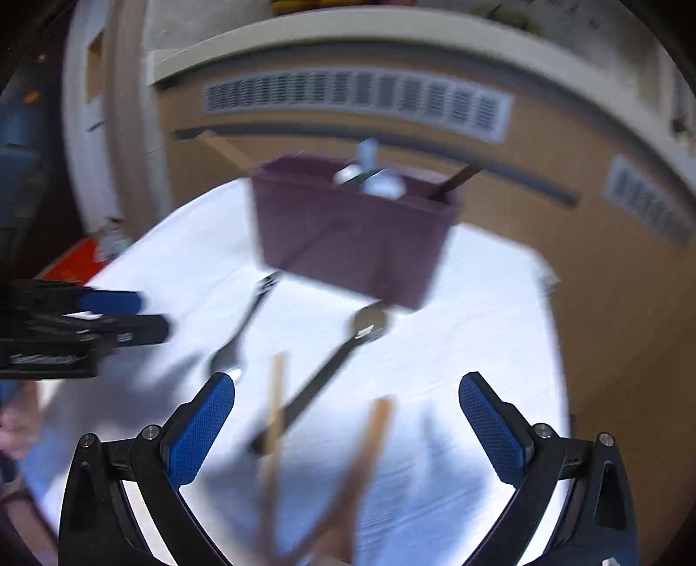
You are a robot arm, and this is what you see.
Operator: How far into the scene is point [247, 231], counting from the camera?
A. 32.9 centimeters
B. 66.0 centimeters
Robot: A
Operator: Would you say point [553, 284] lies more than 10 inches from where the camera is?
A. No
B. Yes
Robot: B
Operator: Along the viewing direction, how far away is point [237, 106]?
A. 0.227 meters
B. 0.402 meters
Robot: B
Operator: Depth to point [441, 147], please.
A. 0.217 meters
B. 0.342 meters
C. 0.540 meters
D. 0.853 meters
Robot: B
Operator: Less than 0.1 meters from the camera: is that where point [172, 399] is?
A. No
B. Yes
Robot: A
